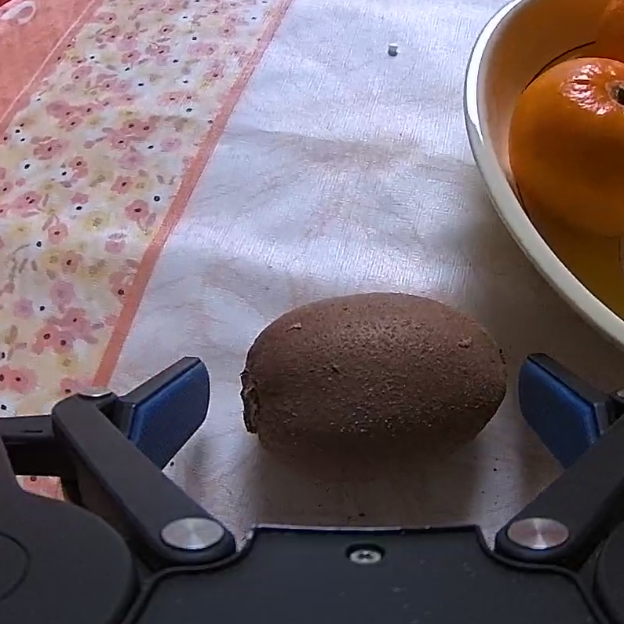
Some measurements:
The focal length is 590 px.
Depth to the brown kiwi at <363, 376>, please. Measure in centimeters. About 13.2cm from the camera.
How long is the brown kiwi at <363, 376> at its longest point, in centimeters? around 6.6cm
